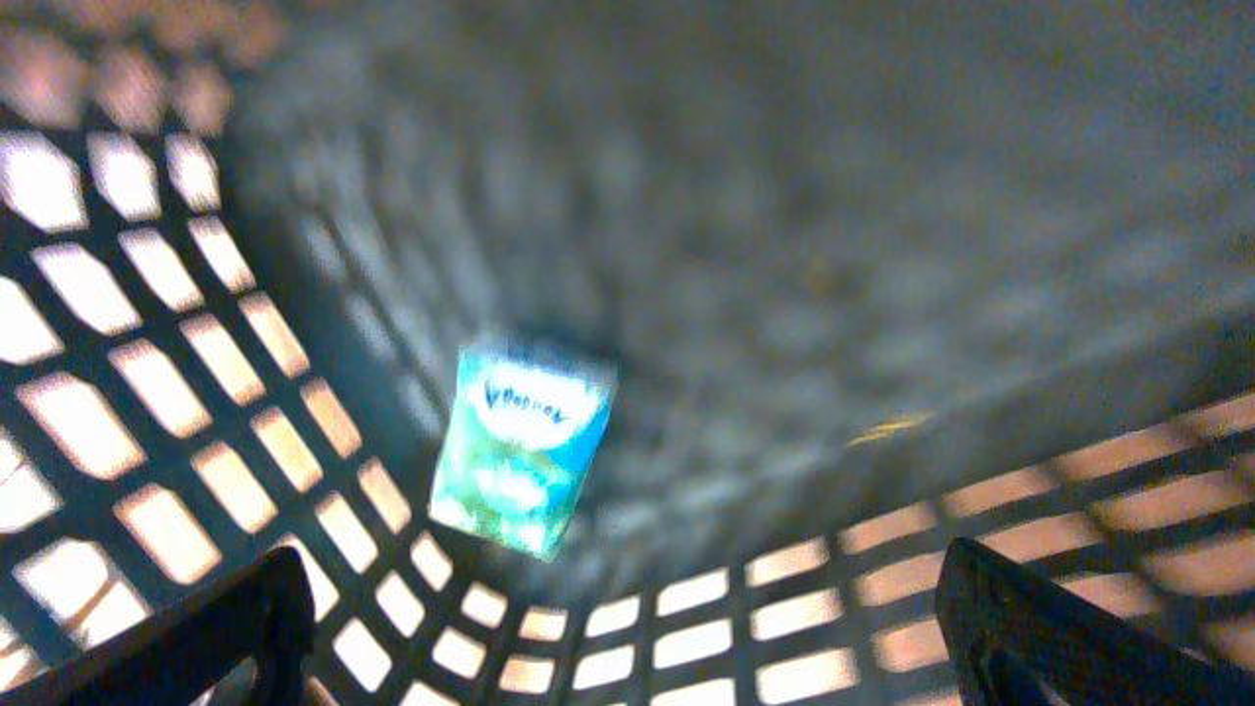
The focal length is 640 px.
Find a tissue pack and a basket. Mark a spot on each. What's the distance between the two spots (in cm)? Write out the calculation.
Tissue pack: pixel (530, 418), depth ≈ 21.9 cm
Basket: pixel (210, 442), depth ≈ 19.2 cm
Difference in the image plane ≈ 9.3 cm
Depth difference = 21.9 - 19.2 = 2.7 cm
Straight-line distance = √(difference in the image plane² + depth difference²) = √(9.3² + 2.7²) = 9.7 cm
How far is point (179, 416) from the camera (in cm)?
18.6
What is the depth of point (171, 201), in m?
0.203
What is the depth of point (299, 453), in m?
0.217
